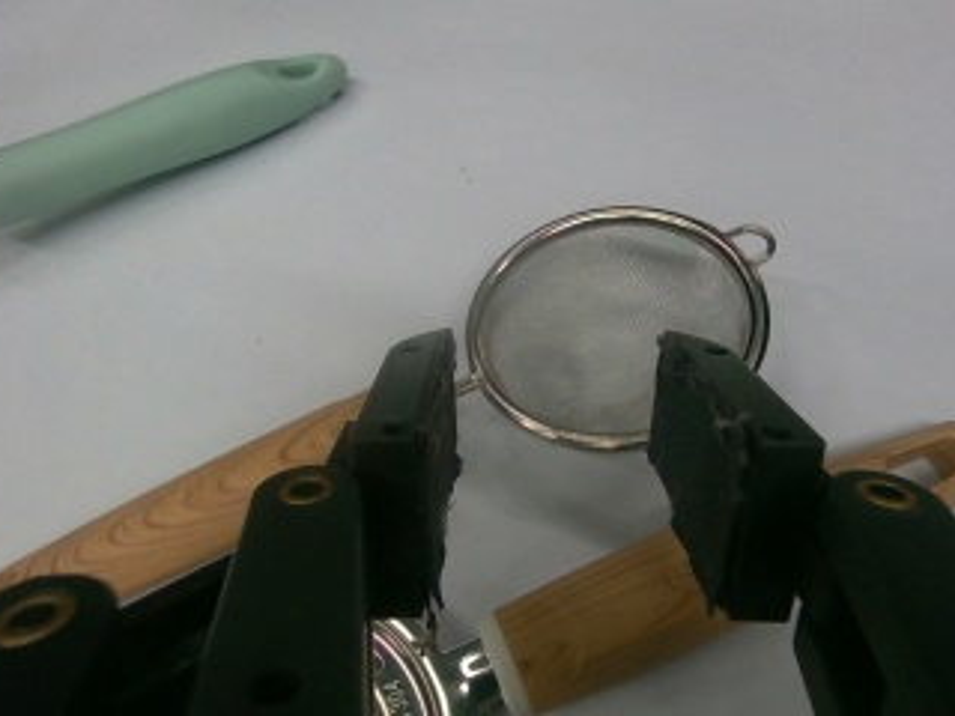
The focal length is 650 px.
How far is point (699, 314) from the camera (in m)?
0.179
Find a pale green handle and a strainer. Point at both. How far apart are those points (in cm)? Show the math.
Pale green handle: pixel (19, 183), depth ≈ 20.0 cm
Strainer: pixel (622, 275), depth ≈ 18.9 cm
Gap across the image ≈ 18.7 cm
Depth gap = 20.0 − 18.9 = 1.1 cm
Distance = √(gap across the image² + depth gap²) = √(18.7² + 1.1²) = 18.7 cm
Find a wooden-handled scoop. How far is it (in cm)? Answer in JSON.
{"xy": [631, 595], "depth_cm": 12.8}
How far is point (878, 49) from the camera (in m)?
0.231
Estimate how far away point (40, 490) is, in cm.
16.9
